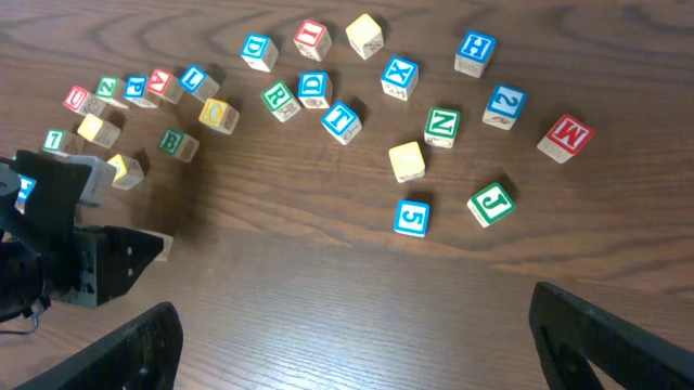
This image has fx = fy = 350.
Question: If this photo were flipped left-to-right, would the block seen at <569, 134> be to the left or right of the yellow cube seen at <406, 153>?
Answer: left

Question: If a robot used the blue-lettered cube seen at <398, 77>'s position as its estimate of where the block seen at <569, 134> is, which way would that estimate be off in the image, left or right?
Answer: left

